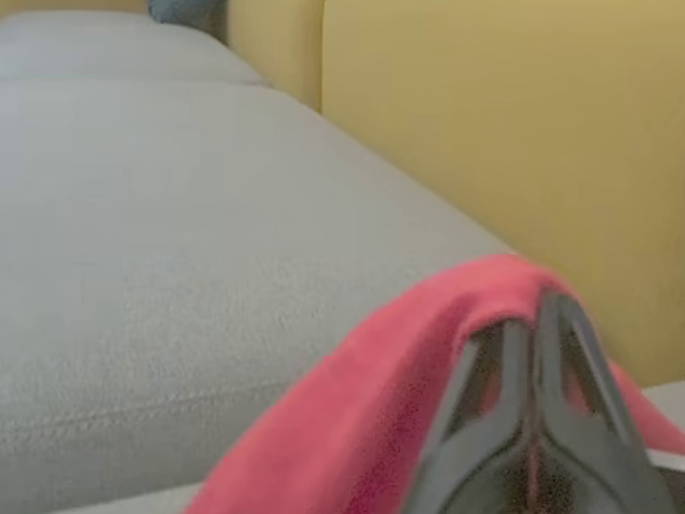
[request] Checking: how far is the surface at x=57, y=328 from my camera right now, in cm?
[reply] 58 centimeters
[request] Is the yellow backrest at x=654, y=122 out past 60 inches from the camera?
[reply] no
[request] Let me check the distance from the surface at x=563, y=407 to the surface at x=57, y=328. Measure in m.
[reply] 0.54 meters
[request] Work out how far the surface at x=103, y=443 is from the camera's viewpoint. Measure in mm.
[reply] 519 millimeters
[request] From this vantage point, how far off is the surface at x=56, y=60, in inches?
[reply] 63 inches
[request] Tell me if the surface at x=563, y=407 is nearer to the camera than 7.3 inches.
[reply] yes
